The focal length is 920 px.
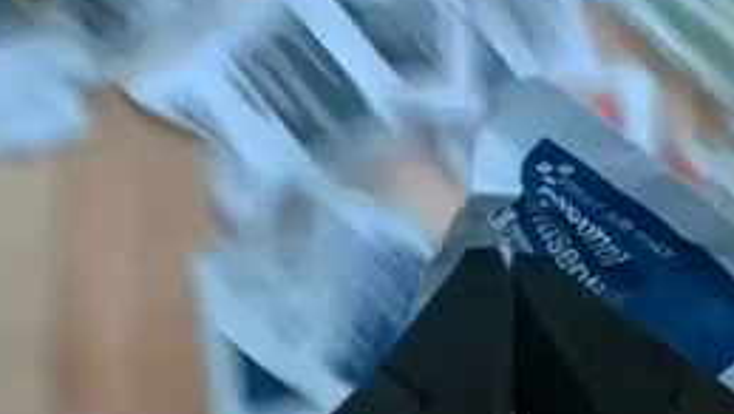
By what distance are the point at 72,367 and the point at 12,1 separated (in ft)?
0.287

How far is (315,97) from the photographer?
0.751ft

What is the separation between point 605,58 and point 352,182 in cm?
8.6

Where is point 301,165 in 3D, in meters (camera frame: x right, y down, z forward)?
(-0.016, -0.010, 0.225)

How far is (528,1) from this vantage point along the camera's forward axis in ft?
0.843

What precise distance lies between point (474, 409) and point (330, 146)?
16.2cm

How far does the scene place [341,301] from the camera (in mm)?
226

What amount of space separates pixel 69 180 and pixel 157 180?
2.0 centimetres

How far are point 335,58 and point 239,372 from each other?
0.080 meters

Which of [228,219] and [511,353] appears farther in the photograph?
[228,219]

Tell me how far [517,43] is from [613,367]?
191 millimetres

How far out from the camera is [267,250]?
0.222 m

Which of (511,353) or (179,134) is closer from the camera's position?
(511,353)

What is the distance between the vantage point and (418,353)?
7.8cm

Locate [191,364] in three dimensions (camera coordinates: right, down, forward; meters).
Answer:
(-0.040, 0.036, 0.218)

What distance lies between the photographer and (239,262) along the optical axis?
0.724ft

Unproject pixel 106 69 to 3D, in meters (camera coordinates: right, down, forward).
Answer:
(-0.063, -0.034, 0.225)

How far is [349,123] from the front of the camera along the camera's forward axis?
22.9 centimetres

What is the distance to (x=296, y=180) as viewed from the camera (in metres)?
0.224

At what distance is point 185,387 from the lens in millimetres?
217
